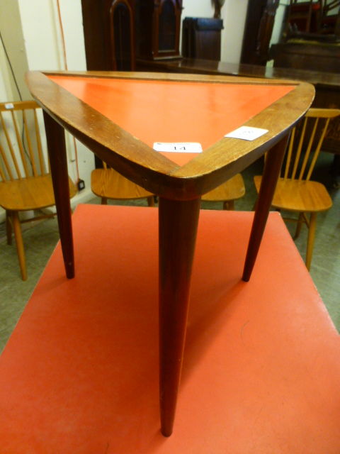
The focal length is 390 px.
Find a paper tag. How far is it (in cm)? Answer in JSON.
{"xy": [178, 147], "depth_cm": 54.1}
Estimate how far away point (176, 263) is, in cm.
51.1
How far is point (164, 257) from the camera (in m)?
0.514
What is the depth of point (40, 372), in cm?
78.7
